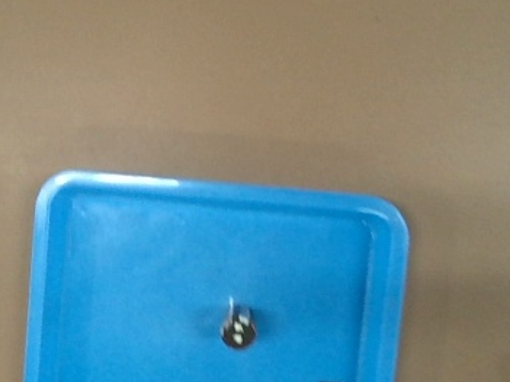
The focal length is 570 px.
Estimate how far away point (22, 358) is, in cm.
55.6
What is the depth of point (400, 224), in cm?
48.2
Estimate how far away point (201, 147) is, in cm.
52.8
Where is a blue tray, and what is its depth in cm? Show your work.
Location: (140, 259)
Endpoints: (30, 314), (397, 346)
Size in the image = sqrt((397 - 30)^2 + (346 - 314)^2) = 368 px
Physical size ≈ 33.6 cm
Distance = focal length * physical size / size in the image = 570 * 33.6 / 368 = 52.0 cm
